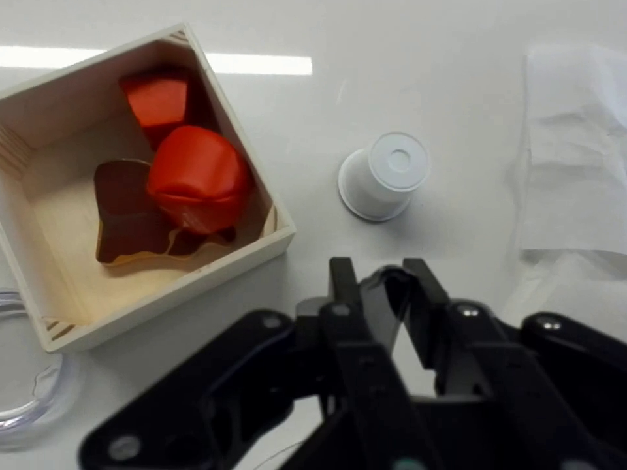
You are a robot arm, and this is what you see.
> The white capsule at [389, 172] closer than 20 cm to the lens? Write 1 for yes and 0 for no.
0
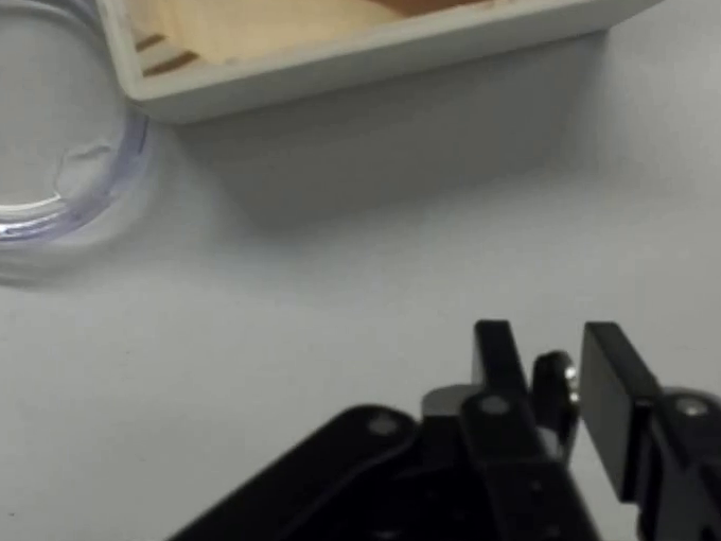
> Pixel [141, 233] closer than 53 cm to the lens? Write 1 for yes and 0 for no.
1
